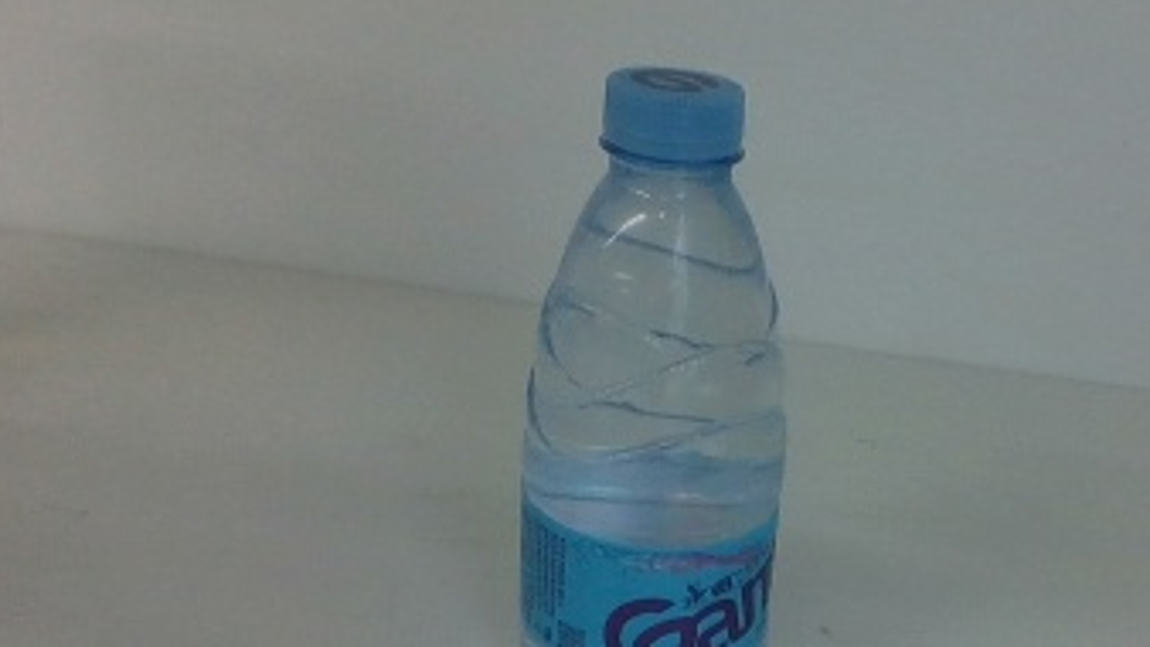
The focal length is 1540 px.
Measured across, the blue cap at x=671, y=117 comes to 0.03 meters.
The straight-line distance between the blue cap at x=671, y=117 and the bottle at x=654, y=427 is 0.07 meters.
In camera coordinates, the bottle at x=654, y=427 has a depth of 0.36 meters.
